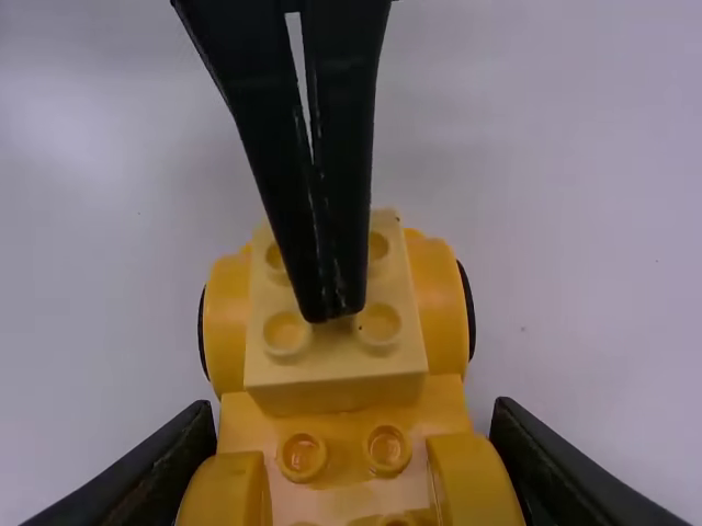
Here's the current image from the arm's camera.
The alignment correction needed for the block near (362, 361) in the gripper's frame is 0.1 cm to the right and 2.4 cm up.
